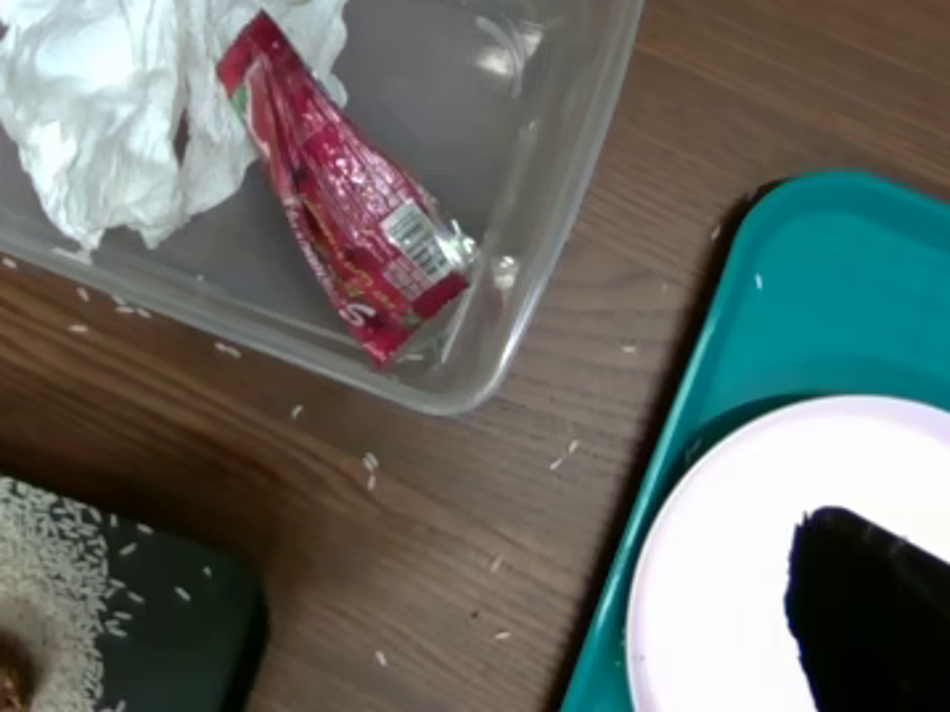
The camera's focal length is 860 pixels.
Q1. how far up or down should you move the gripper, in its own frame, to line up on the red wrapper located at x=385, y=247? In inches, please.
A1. Down by 3.2 inches.

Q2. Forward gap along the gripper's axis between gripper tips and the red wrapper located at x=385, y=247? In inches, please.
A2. Around 9.3 inches.

